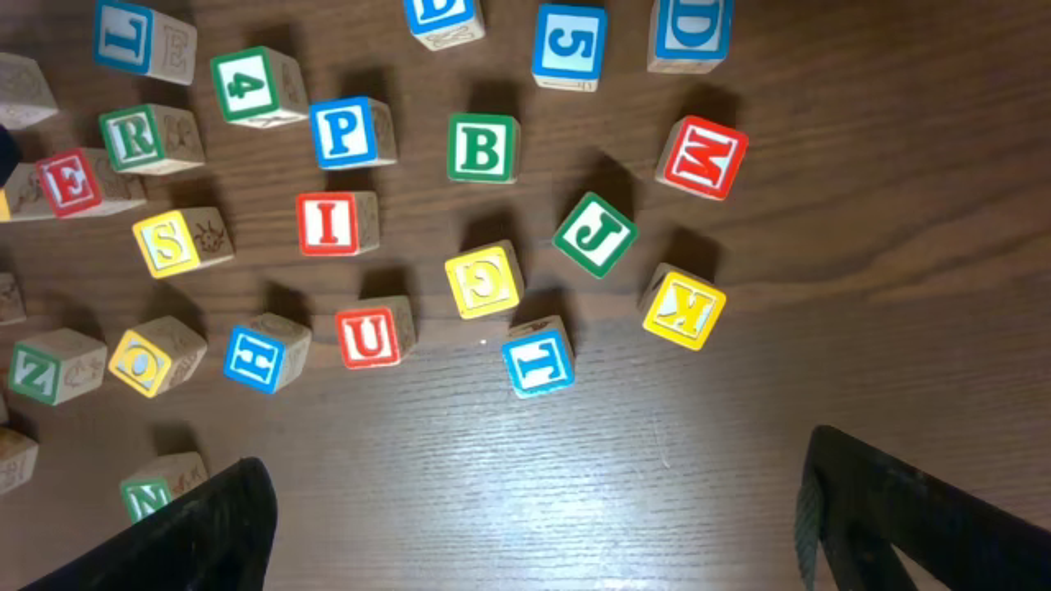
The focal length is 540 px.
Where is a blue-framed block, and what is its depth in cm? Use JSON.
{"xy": [570, 41], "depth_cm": 23.2}
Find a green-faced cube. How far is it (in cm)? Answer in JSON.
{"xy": [596, 235], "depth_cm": 24.8}
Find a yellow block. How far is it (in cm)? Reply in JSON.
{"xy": [687, 304], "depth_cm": 25.0}
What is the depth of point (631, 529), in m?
0.309
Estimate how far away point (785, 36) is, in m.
0.250
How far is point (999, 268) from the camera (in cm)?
26.0
